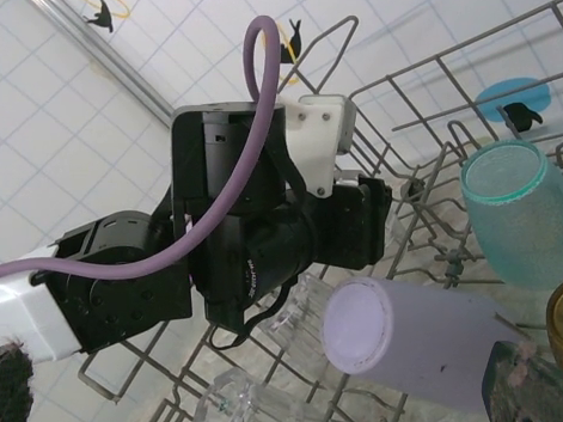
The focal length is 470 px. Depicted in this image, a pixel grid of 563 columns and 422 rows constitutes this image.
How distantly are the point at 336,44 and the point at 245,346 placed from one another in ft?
1.433

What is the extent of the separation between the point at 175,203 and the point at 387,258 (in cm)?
37.6

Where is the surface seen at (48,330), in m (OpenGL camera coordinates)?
(-0.130, -0.067, -0.253)

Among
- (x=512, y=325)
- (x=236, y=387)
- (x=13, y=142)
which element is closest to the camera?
(x=512, y=325)

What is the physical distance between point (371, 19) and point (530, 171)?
35.5cm

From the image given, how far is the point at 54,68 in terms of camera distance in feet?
2.688

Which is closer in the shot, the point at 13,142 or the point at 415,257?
the point at 415,257

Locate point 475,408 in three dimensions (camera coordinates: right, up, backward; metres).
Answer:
(0.132, -0.135, -0.333)

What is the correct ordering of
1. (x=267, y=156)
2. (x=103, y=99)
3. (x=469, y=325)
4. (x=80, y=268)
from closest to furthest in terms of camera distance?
1. (x=80, y=268)
2. (x=267, y=156)
3. (x=469, y=325)
4. (x=103, y=99)

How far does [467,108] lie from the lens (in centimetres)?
62.2

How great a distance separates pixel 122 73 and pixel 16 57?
0.186m

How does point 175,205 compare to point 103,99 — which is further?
point 103,99

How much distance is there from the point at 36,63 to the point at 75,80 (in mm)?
72

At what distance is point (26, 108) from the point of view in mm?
782

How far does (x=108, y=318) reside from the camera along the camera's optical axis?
10.17 inches

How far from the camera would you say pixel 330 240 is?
34.5cm

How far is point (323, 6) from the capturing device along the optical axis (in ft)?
1.972

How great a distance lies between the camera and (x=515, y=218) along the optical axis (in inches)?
12.23

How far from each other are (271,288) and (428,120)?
470 mm

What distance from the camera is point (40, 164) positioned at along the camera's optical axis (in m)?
0.784

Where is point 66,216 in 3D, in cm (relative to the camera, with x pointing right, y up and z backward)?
(-38.1, -1.1, -80.0)

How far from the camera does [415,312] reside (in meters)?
0.289

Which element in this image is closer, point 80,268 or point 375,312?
point 80,268
